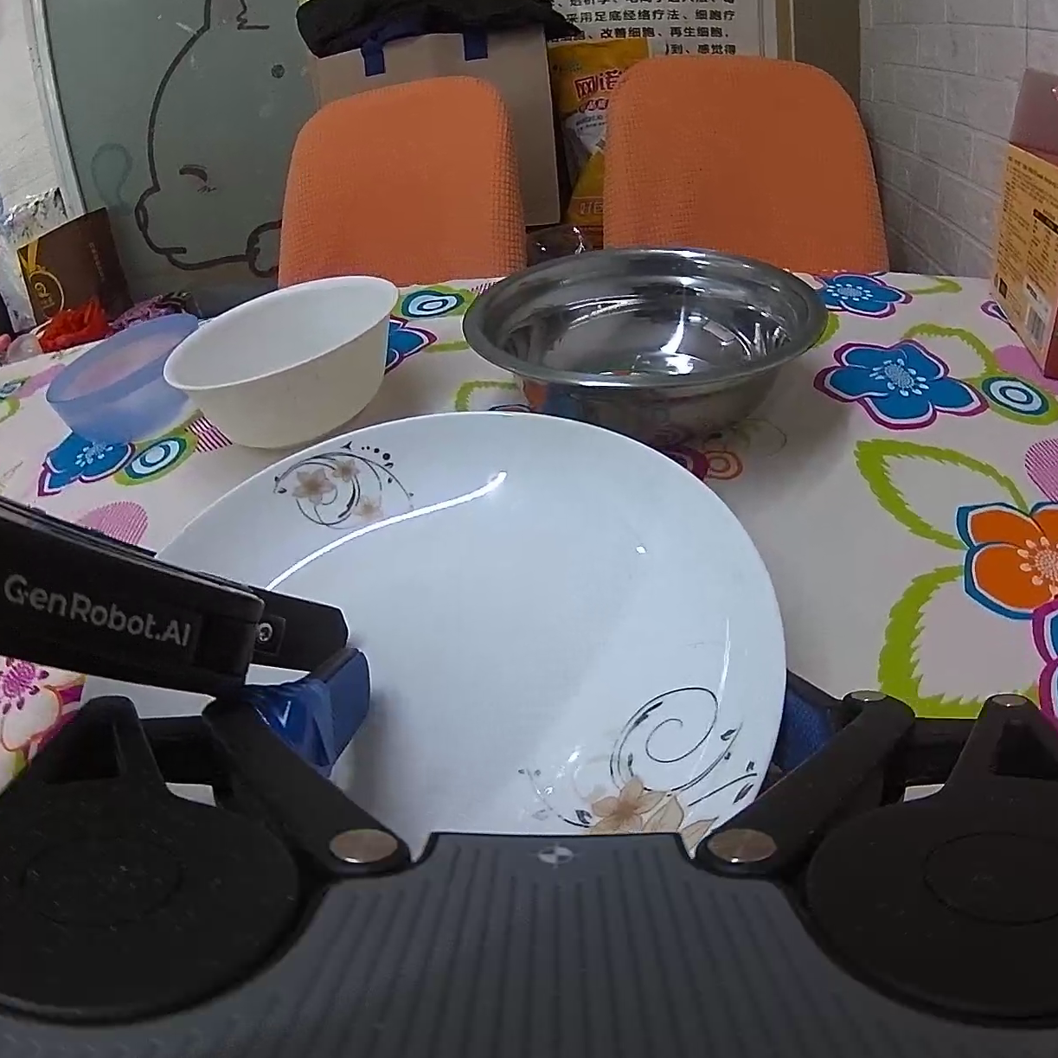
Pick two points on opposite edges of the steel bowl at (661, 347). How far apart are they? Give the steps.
Real size ~ 12.1 cm
Opposite edges: (469, 343), (806, 350)
Apparent size = sqrt((806 - 469)**2 + (350 - 343)**2) = 337 px
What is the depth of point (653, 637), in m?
0.146
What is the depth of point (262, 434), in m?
0.253
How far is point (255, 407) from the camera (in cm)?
23.7
